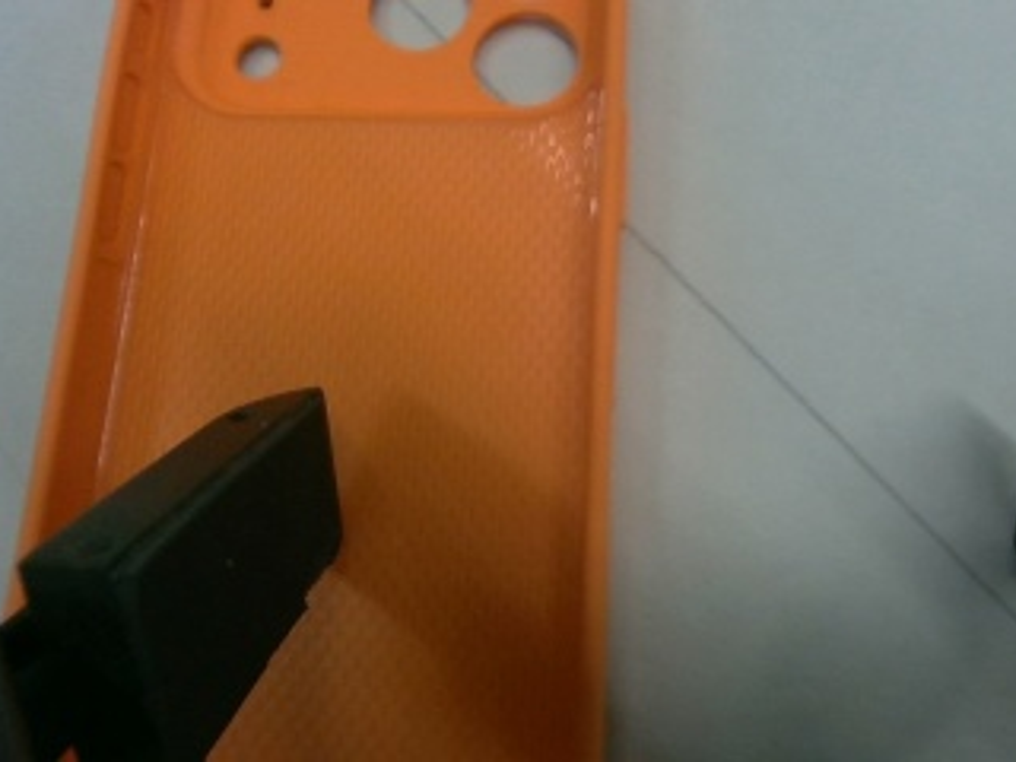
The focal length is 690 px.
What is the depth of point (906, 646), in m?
0.09
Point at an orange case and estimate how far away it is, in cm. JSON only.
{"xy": [347, 236], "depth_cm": 10.6}
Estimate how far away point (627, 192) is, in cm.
10.8
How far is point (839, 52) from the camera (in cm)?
11.3
